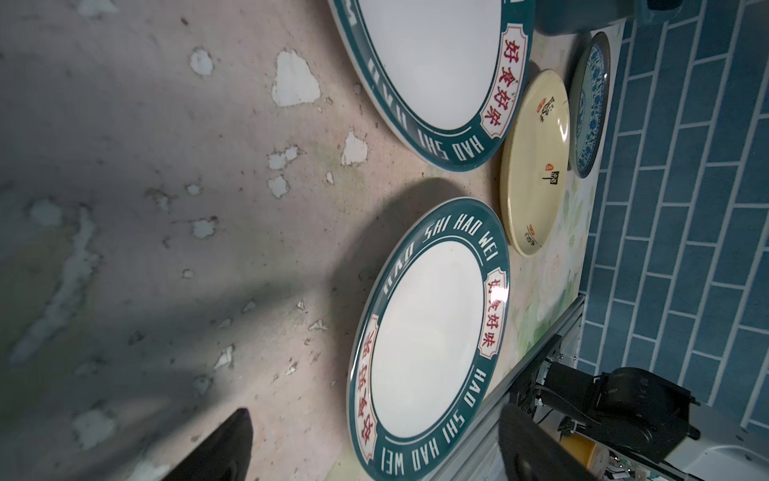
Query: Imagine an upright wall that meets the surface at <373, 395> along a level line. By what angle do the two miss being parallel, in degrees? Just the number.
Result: 67
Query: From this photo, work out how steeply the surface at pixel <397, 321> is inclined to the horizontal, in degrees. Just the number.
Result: 3
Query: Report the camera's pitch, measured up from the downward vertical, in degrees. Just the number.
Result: 45
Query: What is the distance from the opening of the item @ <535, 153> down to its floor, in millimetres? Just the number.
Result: 15
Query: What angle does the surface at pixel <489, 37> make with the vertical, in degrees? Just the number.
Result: 85
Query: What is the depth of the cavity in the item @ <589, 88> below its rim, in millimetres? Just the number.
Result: 14
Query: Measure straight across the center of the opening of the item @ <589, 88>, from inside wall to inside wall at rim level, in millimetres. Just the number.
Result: 135
